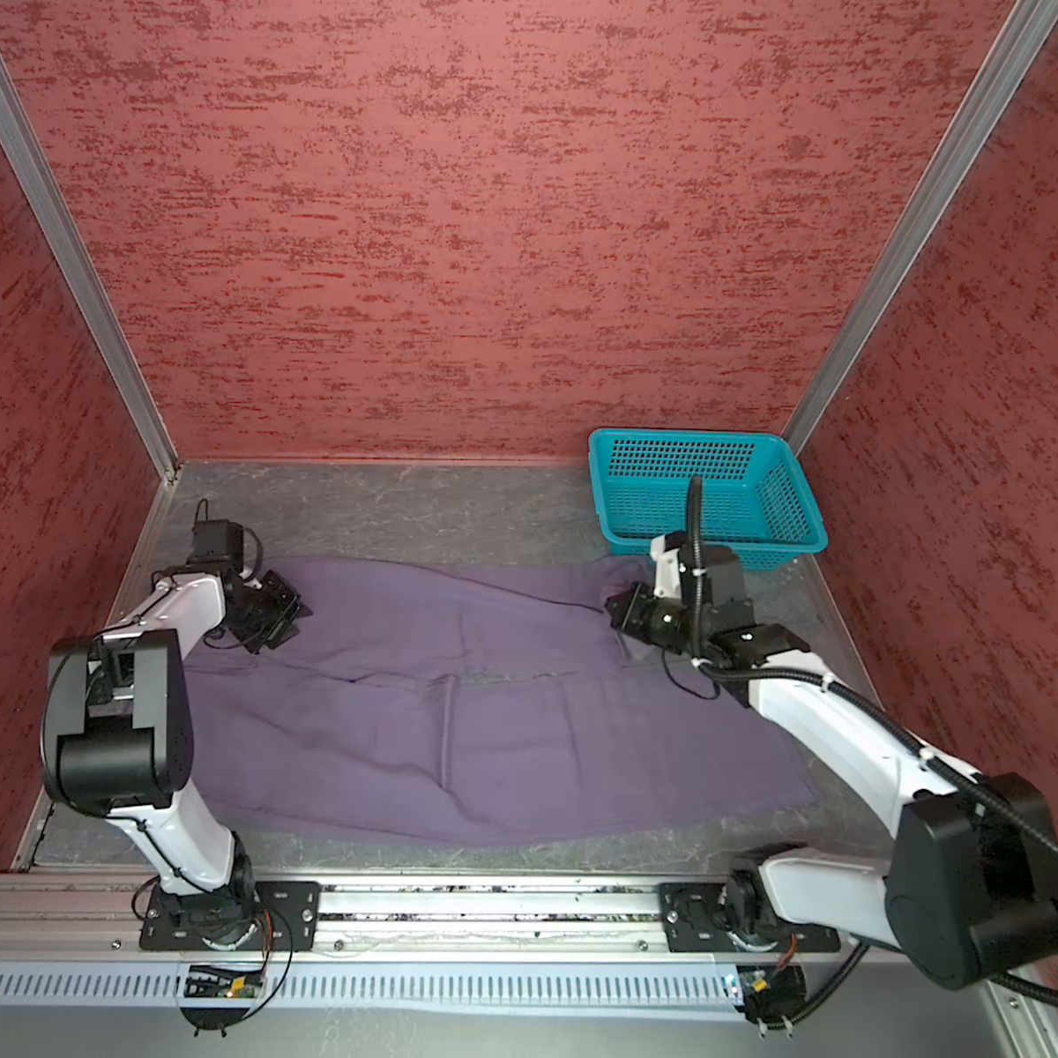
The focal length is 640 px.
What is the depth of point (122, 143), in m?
0.83
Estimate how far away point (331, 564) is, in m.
1.08
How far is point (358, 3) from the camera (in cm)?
71.1
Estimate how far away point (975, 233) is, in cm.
81.8
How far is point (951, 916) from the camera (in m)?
0.42
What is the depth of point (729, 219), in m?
0.90
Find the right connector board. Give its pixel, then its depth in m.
(773, 996), 0.717 m
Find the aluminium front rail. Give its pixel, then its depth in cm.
(10, 916), 76.4 cm
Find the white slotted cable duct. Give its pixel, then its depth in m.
(3, 985), 0.715 m
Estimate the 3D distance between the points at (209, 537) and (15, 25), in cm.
62.9
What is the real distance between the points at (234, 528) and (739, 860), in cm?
69.9
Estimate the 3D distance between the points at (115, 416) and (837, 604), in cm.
128.4
